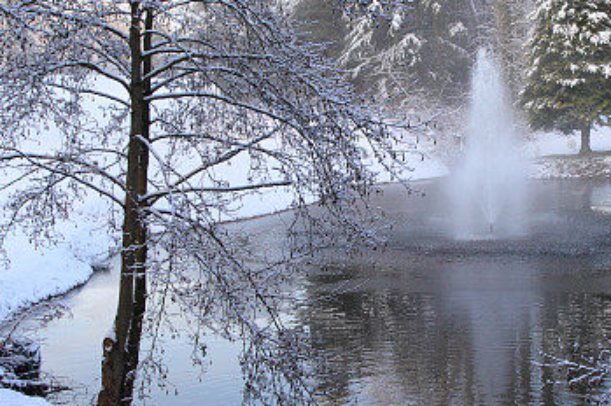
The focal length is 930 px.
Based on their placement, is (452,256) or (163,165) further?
(452,256)

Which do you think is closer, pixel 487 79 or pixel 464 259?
pixel 464 259

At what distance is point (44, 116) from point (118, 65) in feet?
2.44

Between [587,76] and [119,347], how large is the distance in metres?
23.6

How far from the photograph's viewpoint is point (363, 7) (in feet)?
27.3

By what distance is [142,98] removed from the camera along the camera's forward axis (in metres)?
8.59

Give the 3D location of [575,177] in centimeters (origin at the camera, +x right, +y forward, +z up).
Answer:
(844, 2832, 79)

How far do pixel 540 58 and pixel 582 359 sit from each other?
2210 centimetres

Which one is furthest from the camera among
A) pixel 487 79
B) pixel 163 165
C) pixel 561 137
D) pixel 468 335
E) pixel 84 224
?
pixel 561 137

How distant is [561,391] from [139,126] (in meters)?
5.06

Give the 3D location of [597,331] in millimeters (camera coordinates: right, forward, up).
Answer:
(3760, 11641, -1668)

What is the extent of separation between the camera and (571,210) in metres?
22.2

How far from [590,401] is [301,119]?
4.16m

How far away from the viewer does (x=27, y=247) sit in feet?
63.2

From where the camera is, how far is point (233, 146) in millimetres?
8432

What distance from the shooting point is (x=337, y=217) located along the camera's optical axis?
844 centimetres

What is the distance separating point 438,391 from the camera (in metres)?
10.0

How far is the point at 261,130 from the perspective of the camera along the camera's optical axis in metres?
8.77

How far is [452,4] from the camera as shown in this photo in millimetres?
35435

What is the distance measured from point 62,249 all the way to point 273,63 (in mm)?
11919

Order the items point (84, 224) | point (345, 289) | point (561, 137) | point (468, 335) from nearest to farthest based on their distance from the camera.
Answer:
point (468, 335), point (345, 289), point (84, 224), point (561, 137)

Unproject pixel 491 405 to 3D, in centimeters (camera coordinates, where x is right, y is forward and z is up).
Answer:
(190, 941, -207)

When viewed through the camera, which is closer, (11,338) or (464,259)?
(11,338)
